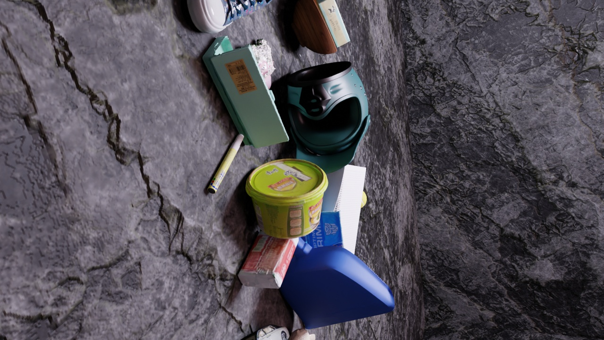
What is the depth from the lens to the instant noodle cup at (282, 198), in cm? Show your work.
Edge pixels: (245, 186), (327, 186)
Real span across the view ≈ 14.9 cm
Apparent span = 327 - 245 = 82 px
Focal length ≈ 430 px
Depth = focal length · real span / apparent span = 430 · 14.9 / 82 = 78.1 cm
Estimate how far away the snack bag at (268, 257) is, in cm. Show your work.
Edge pixels: (240, 281), (298, 238)
Real span across the view ≈ 13.0 cm
Apparent span = √((298 - 240)² + (281 - 238)²) = 72 px
Depth = focal length · real span / apparent span = 430 · 13.0 / 72 = 77.6 cm
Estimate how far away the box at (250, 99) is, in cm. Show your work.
Edge pixels: (218, 37), (270, 145)
Real span across the view ≈ 20.0 cm
Apparent span = √((270 - 218)² + (145 - 37)²) = 120 px
Depth = focal length · real span / apparent span = 430 · 20.0 / 120 = 71.7 cm
